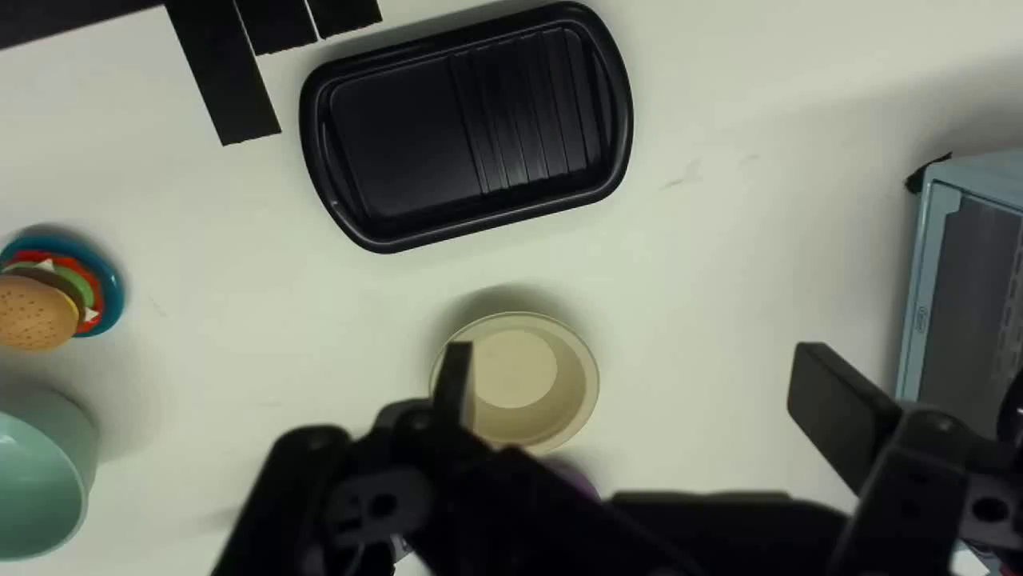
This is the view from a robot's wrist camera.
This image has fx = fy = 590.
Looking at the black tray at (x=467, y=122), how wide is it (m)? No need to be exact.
Close to 0.15 meters.
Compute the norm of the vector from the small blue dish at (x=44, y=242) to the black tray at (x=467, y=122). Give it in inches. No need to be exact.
It comes to 14 inches.
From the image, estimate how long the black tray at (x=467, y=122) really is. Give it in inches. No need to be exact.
It measures roughly 10 inches.
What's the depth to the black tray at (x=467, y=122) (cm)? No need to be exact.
The depth is 48 centimeters.
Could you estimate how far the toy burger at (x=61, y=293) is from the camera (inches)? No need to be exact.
Its depth is about 18 inches.
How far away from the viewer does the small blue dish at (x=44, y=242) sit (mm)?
Around 491 millimeters.
